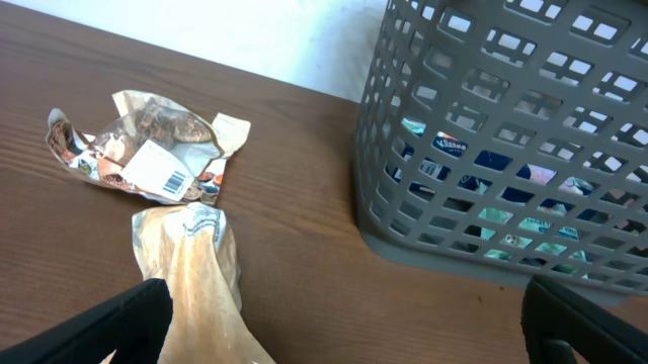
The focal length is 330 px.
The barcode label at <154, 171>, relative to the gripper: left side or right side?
left

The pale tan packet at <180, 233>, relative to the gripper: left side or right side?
left

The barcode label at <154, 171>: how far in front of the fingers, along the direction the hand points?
0.177 m

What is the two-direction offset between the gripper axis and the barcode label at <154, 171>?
0.142 m to the left, 0.038 m down

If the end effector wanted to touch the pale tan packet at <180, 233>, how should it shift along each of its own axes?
0.097 m to the left, 0.055 m down, 0.111 m forward

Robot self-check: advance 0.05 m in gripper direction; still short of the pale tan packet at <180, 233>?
yes

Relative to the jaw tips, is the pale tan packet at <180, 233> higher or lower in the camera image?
higher

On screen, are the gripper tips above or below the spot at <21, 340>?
above

